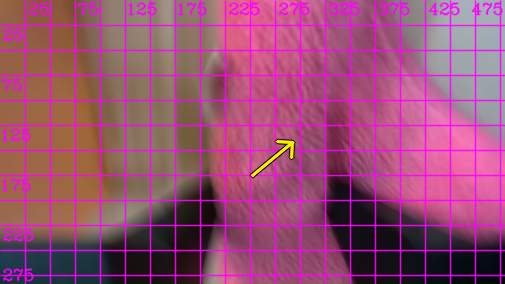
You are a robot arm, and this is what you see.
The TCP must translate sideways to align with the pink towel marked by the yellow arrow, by 0.3 cm to the right.
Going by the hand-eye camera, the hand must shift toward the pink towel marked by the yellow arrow up.
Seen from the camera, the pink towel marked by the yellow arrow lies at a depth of 8.5 cm.
